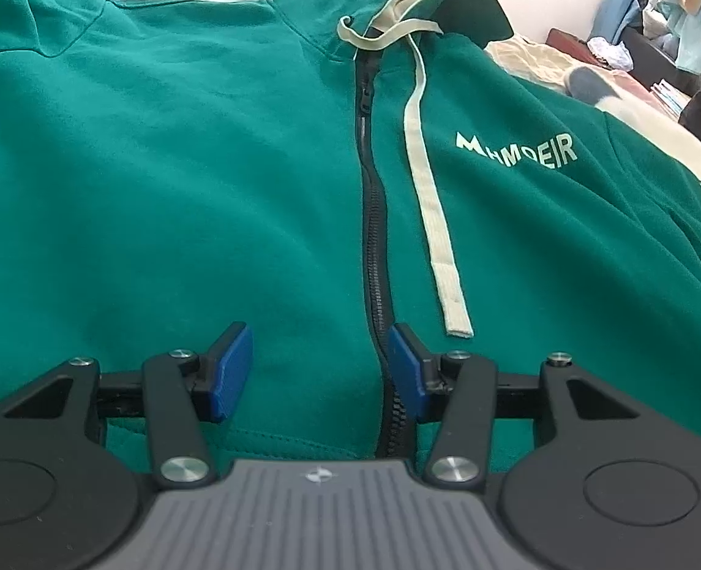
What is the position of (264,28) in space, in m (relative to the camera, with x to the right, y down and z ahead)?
(-0.080, -0.245, 0.388)

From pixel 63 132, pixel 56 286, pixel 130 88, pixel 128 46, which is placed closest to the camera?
pixel 56 286

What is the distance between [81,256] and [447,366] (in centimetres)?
15.9

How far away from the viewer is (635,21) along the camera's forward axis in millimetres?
1781

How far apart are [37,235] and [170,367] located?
13.7 centimetres

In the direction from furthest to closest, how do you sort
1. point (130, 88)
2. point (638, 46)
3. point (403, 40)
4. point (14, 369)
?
point (638, 46)
point (403, 40)
point (130, 88)
point (14, 369)

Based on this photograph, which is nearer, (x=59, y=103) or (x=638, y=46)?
(x=59, y=103)

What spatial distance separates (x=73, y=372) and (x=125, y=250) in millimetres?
110

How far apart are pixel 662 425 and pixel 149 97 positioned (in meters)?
0.305

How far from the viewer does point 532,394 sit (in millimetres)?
100

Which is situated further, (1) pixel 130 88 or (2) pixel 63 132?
(1) pixel 130 88

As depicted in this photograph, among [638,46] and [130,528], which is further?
[638,46]

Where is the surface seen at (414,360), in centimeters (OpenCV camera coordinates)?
(1.7, 2.0, 12.0)

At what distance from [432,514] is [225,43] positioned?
1.309 feet

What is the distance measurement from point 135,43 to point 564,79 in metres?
0.559

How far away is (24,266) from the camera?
0.167 meters

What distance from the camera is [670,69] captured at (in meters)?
1.491

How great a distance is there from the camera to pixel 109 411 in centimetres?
9.1

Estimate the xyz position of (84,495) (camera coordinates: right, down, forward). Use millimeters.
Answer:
(-36, 31, 52)

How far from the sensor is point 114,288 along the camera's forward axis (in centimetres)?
17.4

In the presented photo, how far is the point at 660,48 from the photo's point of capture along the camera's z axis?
1.605 metres

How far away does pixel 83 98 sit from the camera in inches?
9.16

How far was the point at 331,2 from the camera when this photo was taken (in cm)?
43.6
